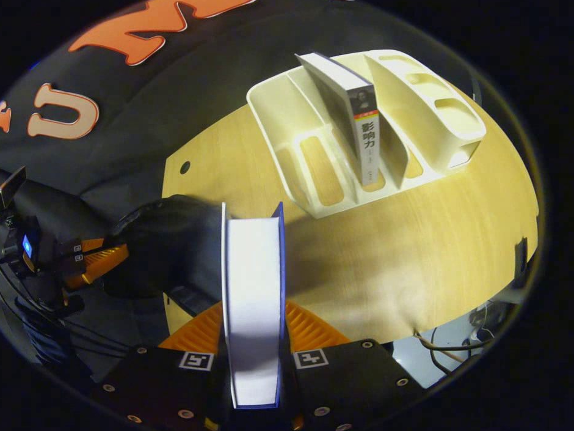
(1) distance from point (247, 139) to the cream bookshelf at (276, 112)?
Solution: 0.202 metres.
(2) Would you say point (119, 240) or the cream bookshelf at (276, 112) is farther from the camera?
Solution: The cream bookshelf at (276, 112).
(3) Give me the depth of point (132, 335).
Solution: 0.741 metres.
(4) Judging by depth only, is point (88, 263) nearer to the viewer than point (247, 139)?
Solution: Yes.
(5) Which one's further back, point (350, 120) or point (220, 318)?
Solution: Point (350, 120).
(6) Tell me if point (231, 277) is nearer to the camera than 0.2 metres.
Solution: Yes.
